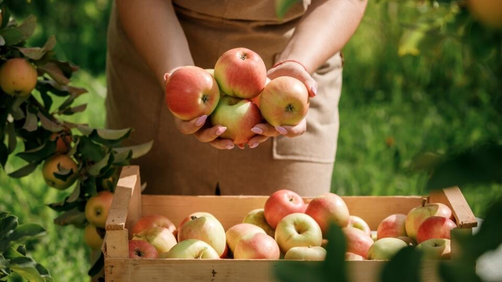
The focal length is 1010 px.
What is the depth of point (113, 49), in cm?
175.9
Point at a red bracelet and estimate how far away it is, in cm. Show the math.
Pixel: (289, 60)
Opposite edges: (275, 62), (306, 68)
Apparent span = sqrt((306 - 275)^2 + (68 - 62)^2) = 32 px
Real span: about 4.8 cm
Depth = focal length * real span / apparent span = 1010 * 4.8 / 32 = 151.5 cm
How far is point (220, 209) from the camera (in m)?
1.56
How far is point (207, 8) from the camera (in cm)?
162.4
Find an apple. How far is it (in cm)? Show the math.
Pixel: (191, 250)
Opposite edges: (160, 254), (215, 250)
Apparent span = sqrt((215 - 160)^2 + (254 - 250)^2) = 55 px
Real span: about 7.5 cm
Depth = focal length * real span / apparent span = 1010 * 7.5 / 55 = 137.7 cm
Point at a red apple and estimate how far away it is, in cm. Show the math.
Pixel: (191, 92)
Opposite edges: (165, 77), (215, 107)
Apparent span = sqrt((215 - 165)^2 + (107 - 77)^2) = 58 px
Real span: about 8.3 cm
Depth = focal length * real span / apparent span = 1010 * 8.3 / 58 = 144.5 cm
